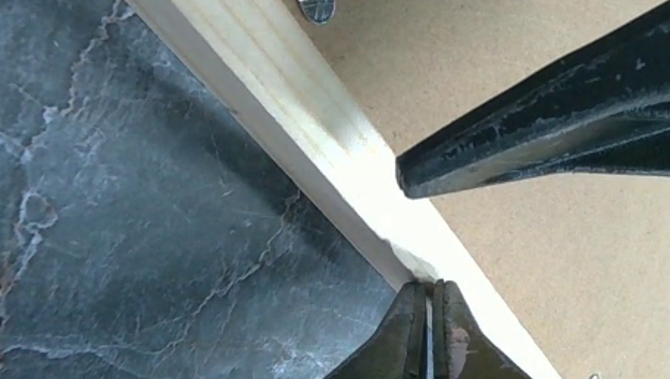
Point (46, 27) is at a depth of 10.9 cm.
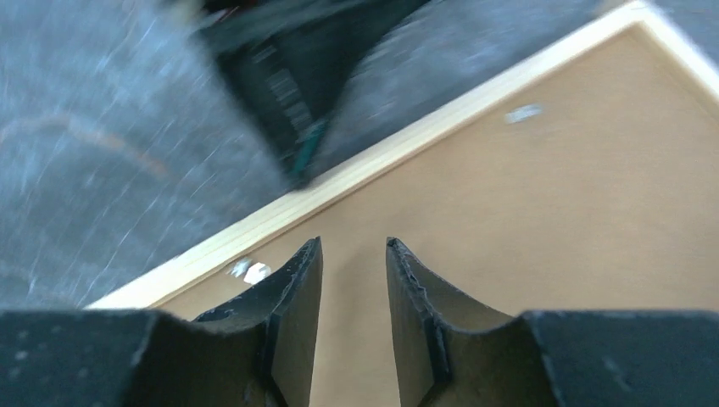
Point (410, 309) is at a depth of 8.4 cm.
